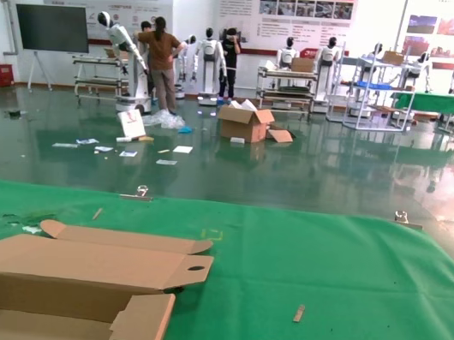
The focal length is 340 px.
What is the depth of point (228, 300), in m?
0.467
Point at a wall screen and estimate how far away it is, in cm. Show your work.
Pixel: (54, 28)
Endpoints: (18, 26), (86, 30)
Size in the image = √((86 - 18)² + (30 - 26)²) = 68 px
Real size ≈ 112.3 cm
Distance from the camera = focal length × real size / size in the image = 340 × 112.3 / 68 = 561.5 cm
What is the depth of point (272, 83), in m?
5.434
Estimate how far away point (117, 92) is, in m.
5.343
